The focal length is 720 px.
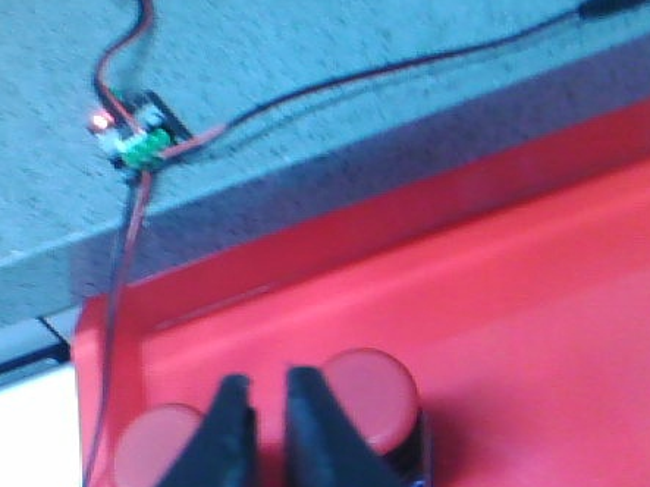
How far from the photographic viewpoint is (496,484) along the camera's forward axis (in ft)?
0.974

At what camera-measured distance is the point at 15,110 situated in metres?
0.349

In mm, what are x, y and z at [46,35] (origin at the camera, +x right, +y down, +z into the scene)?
(-152, -113, 382)

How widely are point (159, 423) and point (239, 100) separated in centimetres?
14.5

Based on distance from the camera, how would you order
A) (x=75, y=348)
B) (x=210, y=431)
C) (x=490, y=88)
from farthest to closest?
1. (x=75, y=348)
2. (x=490, y=88)
3. (x=210, y=431)

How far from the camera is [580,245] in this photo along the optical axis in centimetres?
35.2

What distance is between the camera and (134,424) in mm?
256

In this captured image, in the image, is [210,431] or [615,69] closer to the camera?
[210,431]

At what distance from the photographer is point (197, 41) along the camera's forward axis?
0.351 metres

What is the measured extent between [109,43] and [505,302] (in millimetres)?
235

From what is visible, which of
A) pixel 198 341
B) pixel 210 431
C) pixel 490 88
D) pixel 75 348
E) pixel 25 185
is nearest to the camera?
pixel 210 431

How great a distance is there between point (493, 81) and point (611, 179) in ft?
0.351

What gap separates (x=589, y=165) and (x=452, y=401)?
135 millimetres

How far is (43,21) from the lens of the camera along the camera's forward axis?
39.2cm

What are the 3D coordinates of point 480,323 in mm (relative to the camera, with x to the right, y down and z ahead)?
(70, 36, 338)

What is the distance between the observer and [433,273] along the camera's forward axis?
0.358 metres

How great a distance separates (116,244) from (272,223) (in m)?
0.068

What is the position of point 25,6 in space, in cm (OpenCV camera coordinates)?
(-17.3, -13.7, 40.5)

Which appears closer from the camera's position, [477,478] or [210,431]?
[210,431]

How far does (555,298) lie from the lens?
1.111ft

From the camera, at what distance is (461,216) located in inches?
14.41

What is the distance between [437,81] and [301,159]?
0.214ft

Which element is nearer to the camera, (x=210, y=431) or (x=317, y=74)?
(x=210, y=431)
